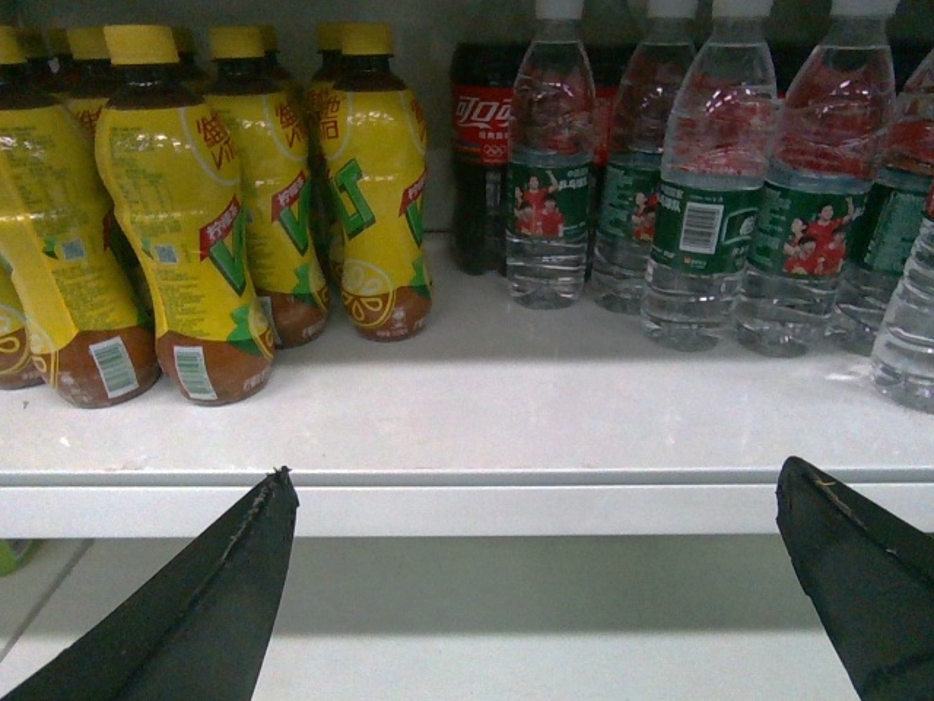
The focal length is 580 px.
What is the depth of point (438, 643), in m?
0.492
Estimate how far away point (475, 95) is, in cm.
44.7
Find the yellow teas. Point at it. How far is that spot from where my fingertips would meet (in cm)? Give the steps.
Where the fingertips would meet: at (529, 496), depth ≈ 10.0 cm
Yellow teas: at (191, 219), depth ≈ 29.5 cm
Ahead = object depth − fingertip depth = 29.5 − 10.0 = 19.5 cm
Right of the fingertips ≈ -15.5 cm
Down from the fingertips ≈ -9.6 cm
Distance = √(ahead² + right² + down²) = √(19.5² + (-15.5)² + (-9.6)²) = 26.7 cm
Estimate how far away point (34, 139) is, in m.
0.281
